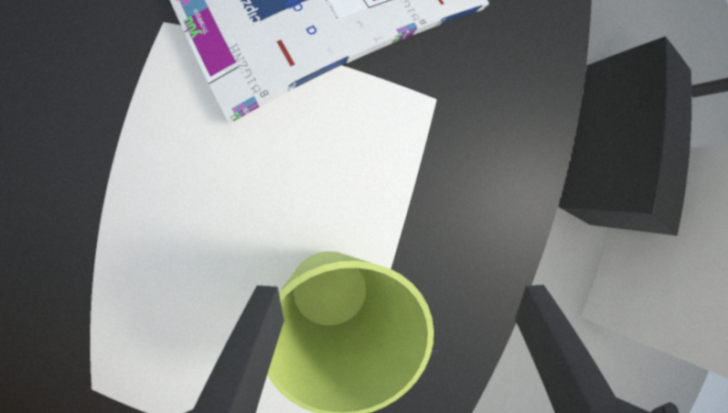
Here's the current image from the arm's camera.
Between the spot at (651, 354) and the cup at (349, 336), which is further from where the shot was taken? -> It's the spot at (651, 354).
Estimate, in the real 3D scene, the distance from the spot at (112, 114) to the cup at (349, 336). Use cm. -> My estimate is 24.6 cm.
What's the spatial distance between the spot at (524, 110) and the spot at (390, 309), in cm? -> It's about 20.8 cm.
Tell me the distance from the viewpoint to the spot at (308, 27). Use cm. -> Looks like 21.6 cm.
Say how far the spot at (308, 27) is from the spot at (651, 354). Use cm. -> ~271.6 cm
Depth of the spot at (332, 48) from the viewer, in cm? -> 22.0 cm from the camera.
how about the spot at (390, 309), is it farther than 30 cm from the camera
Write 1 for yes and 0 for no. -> 0
